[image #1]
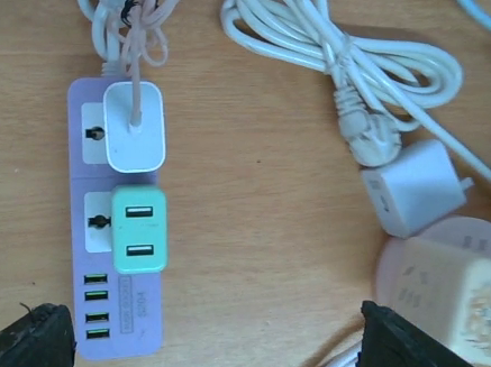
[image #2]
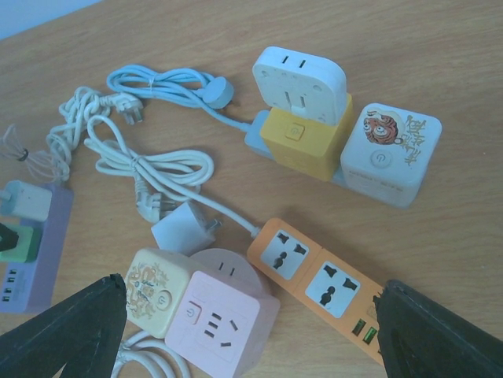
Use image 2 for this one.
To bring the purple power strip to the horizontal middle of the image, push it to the right.
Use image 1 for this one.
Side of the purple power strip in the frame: left.
